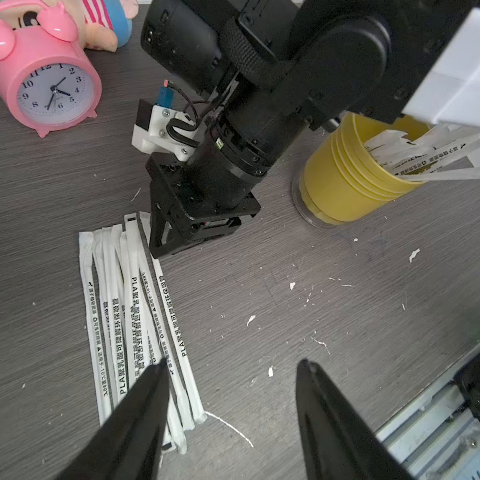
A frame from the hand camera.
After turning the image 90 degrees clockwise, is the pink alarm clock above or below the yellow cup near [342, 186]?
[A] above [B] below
[A] above
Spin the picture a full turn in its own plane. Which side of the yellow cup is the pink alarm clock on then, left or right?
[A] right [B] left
[B] left
